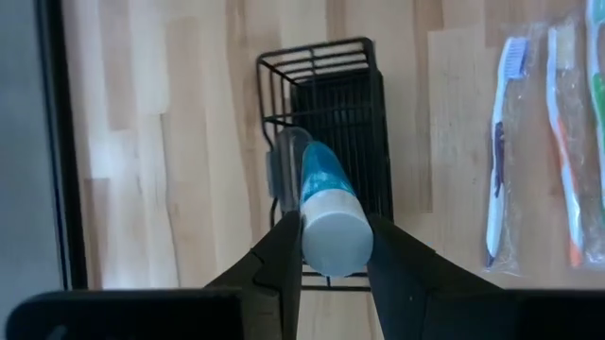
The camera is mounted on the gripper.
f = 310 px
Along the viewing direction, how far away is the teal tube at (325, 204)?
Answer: 9.3 cm
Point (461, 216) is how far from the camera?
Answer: 26.2 cm
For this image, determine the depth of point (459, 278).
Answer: 6.2 cm
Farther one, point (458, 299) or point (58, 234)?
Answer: point (58, 234)
